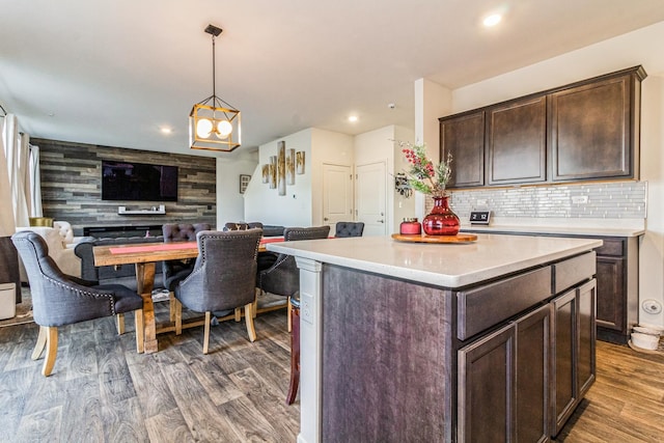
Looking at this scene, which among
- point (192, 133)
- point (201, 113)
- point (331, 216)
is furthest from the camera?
point (331, 216)

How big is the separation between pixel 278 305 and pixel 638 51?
165 inches

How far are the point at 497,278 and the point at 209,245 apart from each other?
6.23 ft

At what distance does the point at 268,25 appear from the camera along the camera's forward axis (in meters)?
2.76

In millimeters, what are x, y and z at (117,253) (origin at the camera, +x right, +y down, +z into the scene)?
(-1645, 247, 2490)

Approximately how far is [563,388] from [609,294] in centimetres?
160

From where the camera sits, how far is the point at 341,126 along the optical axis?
603 cm

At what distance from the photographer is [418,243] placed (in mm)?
1654

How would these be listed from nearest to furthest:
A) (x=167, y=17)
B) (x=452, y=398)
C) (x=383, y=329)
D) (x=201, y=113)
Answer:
(x=452, y=398)
(x=383, y=329)
(x=167, y=17)
(x=201, y=113)

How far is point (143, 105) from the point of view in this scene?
4.85 meters

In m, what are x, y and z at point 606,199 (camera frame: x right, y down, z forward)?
(2.55, -0.20, 3.01)

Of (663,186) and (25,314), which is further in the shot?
(25,314)

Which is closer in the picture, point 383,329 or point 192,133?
point 383,329

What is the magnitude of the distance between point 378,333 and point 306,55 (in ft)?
10.1

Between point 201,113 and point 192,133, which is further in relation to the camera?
point 201,113

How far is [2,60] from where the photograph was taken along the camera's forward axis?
336cm

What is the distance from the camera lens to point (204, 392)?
1.94m

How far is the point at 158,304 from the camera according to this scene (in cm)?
378

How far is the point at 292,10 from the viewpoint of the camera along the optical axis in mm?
2564

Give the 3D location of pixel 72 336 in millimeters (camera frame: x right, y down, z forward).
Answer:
(-2258, 1000, 2816)

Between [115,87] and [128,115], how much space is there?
137 cm

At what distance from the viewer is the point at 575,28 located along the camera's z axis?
2.82m

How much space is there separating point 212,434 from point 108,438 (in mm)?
481
